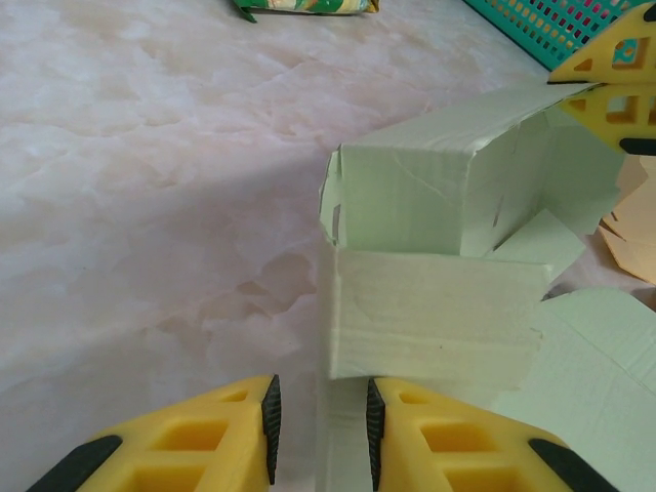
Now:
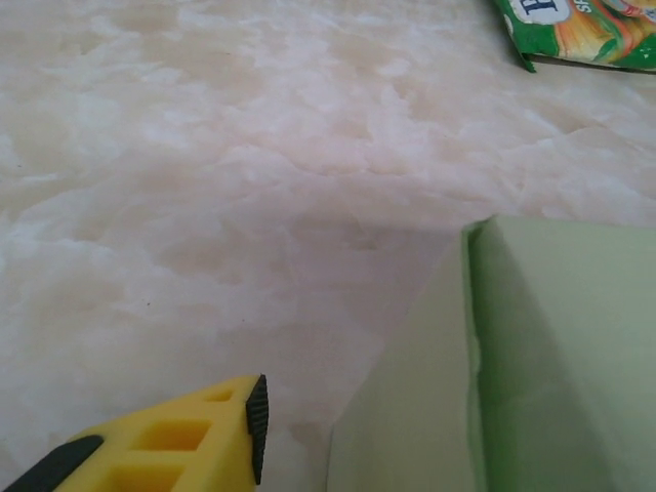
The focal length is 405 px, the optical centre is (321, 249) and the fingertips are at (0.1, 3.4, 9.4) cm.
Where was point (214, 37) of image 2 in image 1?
out of view
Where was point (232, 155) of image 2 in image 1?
[3, 134]
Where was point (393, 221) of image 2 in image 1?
[182, 160]
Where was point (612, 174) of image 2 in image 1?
[328, 93]
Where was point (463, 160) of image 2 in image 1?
[222, 101]
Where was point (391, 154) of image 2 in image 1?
[160, 107]
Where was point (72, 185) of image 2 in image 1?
out of view
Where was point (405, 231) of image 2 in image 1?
[194, 165]
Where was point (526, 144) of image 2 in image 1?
[265, 81]
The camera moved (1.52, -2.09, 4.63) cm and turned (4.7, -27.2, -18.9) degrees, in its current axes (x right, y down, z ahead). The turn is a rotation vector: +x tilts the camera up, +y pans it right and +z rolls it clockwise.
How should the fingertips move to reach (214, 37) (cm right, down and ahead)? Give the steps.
Same point in image 1: out of view, so can't triangulate
Estimated depth ≈ 24.0 cm
Right of the camera = (x - centre x) × depth / focal length = (214 - 321) × 24.0 / 405 = -6.3 cm
Down from the camera = (y - centre y) × depth / focal length = (37 - 249) × 24.0 / 405 = -12.6 cm
From the fingertips = (right, down, depth) - fingertips = (-6.3, -12.6, 24.0) - (0.1, 3.4, 9.4) = (-6.4, -16.0, 14.6) cm
Between the fingers? no
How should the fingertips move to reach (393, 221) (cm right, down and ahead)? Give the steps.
Same point in image 1: (182, 160)
Lens distortion: small
With the camera's turn undone = (182, 160) rotated by (-4.7, 27.2, 18.9) degrees = (406, 189)
Shift in y = 189 - 221 = -32 px
Pixels from centre = 189 - 249 = -60 px
Depth = (focal length × move down - pixels from centre × move ahead) / shift = (405 × (-2.09) - (-60) × 4.63) / (-32) = (-846.45 - (-277.8)) / (-32) = -568.65 / (-32) = 17.8 cm
Right of the camera = (x - centre x) × depth / focal length = (393 - 321) × 17.8 / 405 = 3.2 cm
Down from the camera = (y - centre y) × depth / focal length = (221 - 249) × 17.8 / 405 = -1.2 cm
From the fingertips = (right, down, depth) - fingertips = (3.2, -1.2, 17.8) - (0.1, 3.4, 9.4) = (3.1, -4.6, 8.4) cm
Between the fingers? no
